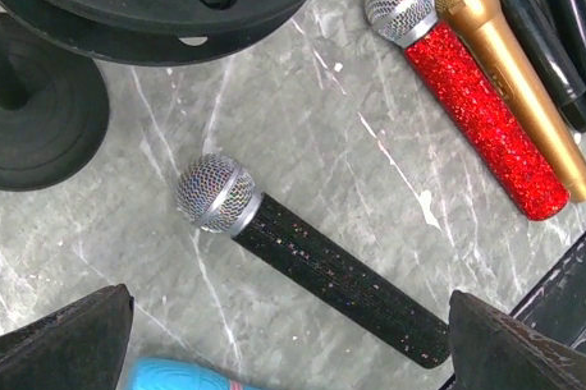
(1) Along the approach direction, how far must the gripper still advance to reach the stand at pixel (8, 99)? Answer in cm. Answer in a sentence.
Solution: In the gripper's forward direction, the gap from the tips to the stand at pixel (8, 99) measures 17.5 centimeters.
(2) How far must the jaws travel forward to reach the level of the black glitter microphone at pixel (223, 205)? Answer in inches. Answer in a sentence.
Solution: Looking down the gripper's axis, the fingertips are behind the black glitter microphone at pixel (223, 205) by 6.0 inches.
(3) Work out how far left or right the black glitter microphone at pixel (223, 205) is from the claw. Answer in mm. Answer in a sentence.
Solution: Measured sideways from the fingers, the position of the black glitter microphone at pixel (223, 205) is 50 millimeters left.
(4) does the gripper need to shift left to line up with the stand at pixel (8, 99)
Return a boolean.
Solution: True
